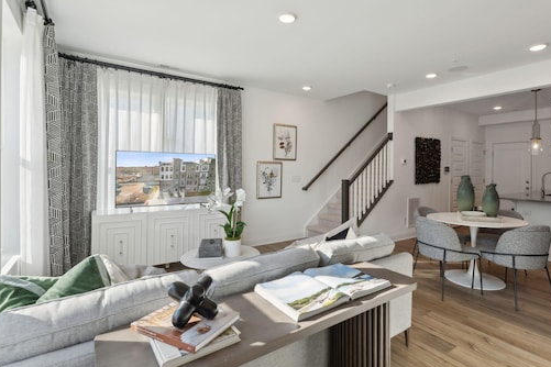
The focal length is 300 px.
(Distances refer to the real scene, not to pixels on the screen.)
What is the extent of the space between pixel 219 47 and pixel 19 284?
2786 mm

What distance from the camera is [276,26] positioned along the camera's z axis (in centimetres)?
276

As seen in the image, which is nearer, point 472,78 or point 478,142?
point 472,78

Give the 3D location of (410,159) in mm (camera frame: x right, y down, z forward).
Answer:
(2580, -454, 5517)

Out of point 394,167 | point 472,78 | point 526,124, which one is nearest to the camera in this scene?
point 472,78

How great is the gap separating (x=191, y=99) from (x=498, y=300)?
438cm

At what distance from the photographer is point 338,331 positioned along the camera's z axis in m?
1.71

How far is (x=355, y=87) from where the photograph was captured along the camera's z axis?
15.5 feet

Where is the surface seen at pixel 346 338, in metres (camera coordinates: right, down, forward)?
(0.40, 0.84, 1.64)

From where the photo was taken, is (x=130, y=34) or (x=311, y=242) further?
(x=130, y=34)

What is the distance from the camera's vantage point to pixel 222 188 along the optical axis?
4.56 meters

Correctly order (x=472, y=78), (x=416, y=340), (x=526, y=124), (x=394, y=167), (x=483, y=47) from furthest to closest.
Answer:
1. (x=526, y=124)
2. (x=394, y=167)
3. (x=472, y=78)
4. (x=483, y=47)
5. (x=416, y=340)

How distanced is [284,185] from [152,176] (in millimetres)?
2177

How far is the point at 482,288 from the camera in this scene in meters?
3.02

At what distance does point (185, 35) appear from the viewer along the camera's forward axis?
308 cm

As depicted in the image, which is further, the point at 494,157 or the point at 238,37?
the point at 494,157

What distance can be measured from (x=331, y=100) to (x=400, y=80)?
5.71 ft

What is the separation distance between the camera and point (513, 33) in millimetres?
2628

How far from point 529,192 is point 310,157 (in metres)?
4.96

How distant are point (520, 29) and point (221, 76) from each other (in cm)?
352

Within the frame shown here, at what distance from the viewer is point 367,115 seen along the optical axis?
6.41 m

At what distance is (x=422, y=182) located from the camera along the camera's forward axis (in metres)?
5.69

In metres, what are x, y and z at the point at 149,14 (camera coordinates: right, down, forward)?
(-1.08, -1.46, 2.68)
